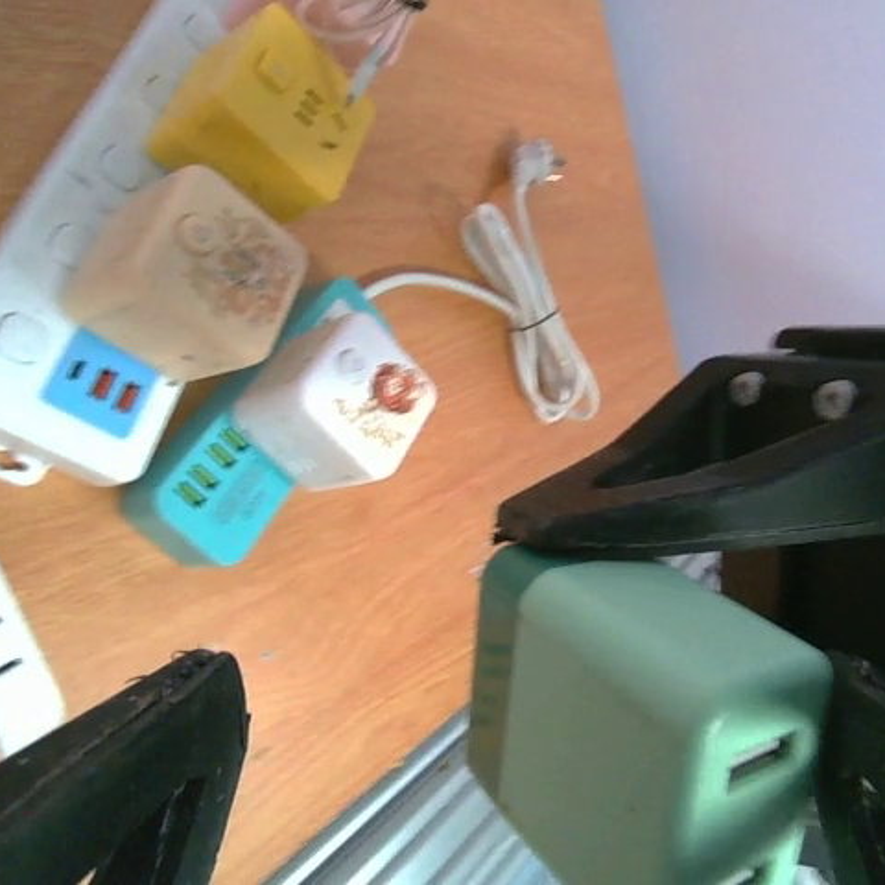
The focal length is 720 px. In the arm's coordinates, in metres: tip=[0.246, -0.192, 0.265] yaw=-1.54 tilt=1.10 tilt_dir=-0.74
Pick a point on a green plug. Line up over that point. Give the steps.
Green plug: at (644, 729)
Where the gripper would land: (522, 692)
Error right in the image ≈ -0.007 m (measured parallel to the ground, though from here the point appears right of the landing spot)
Error up in the image ≈ -0.002 m
Image right, in the arm's axes = (cos(yaw), sin(yaw)) = (cos(-1.54), sin(-1.54)) = (0.031, -1.000)
Image up, in the arm's axes = (-sin(yaw), cos(yaw)) = (1.000, 0.031)
Move = error right * image right + error up * image up = -0.007 * (0.031, -1.000) + (-0.002) * (1.000, 0.031) = (-0.002, 0.007) m
Target = tip + move = (0.246, -0.192) + (-0.002, 0.007) = (0.244, -0.185) m
Length of the move = sqrt((-0.002)^2 + 0.007^2) = 0.007 m
Already lined up (within 0.02 m)? 0.007 < 0.02, so yes
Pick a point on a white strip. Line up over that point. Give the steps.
White strip: at (45, 314)
Where the gripper would land: (522, 692)
Error right in the image ≈ 0.009 m (measured parallel to the ground, though from here the point appears left of the landing spot)
Error up in the image ≈ 0.114 m
Image right, in the arm's axes = (cos(yaw), sin(yaw)) = (cos(-1.54), sin(-1.54)) = (0.031, -1.000)
Image up, in the arm's axes = (-sin(yaw), cos(yaw)) = (1.000, 0.031)
Move = error right * image right + error up * image up = 0.009 * (0.031, -1.000) + 0.114 * (1.000, 0.031) = (0.114, -0.005) m
Target = tip + move = (0.246, -0.192) + (0.114, -0.005) = (0.360, -0.197) m
Length of the move = sqrt(0.114^2 + (-0.005)^2) = 0.114 m
Already lined up (within 0.02 m)? 0.114 >= 0.02, so no
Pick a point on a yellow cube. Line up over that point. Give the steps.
Yellow cube: at (268, 102)
Where the gripper would land: (522, 692)
Error right in the image ≈ 0.050 m (measured parallel to the ground, though from here the point appears left of the landing spot)
Error up in the image ≈ 0.202 m
Image right, in the arm's axes = (cos(yaw), sin(yaw)) = (cos(-1.54), sin(-1.54)) = (0.031, -1.000)
Image up, in the arm's axes = (-sin(yaw), cos(yaw)) = (1.000, 0.031)
Move = error right * image right + error up * image up = 0.050 * (0.031, -1.000) + 0.202 * (1.000, 0.031) = (0.204, -0.044) m
Target = tip + move = (0.246, -0.192) + (0.204, -0.044) = (0.450, -0.236) m
Length of the move = sqrt(0.204^2 + (-0.044)^2) = 0.209 m
Already lined up (within 0.02 m)? 0.209 >= 0.02, so no
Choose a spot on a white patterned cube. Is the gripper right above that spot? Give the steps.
White patterned cube: at (342, 408)
Where the gripper would land: (522, 692)
Error right in the image ≈ 0.099 m (measured parallel to the ground, though from here the point appears left of the landing spot)
Error up in the image ≈ 0.091 m
Image right, in the arm's axes = (cos(yaw), sin(yaw)) = (cos(-1.54), sin(-1.54)) = (0.031, -1.000)
Image up, in the arm's axes = (-sin(yaw), cos(yaw)) = (1.000, 0.031)
Move = error right * image right + error up * image up = 0.099 * (0.031, -1.000) + 0.091 * (1.000, 0.031) = (0.094, -0.096) m
Target = tip + move = (0.246, -0.192) + (0.094, -0.096) = (0.340, -0.288) m
Length of the move = sqrt(0.094^2 + (-0.096)^2) = 0.134 m
Lined up (within 0.02 m)? 0.134 >= 0.02, so no
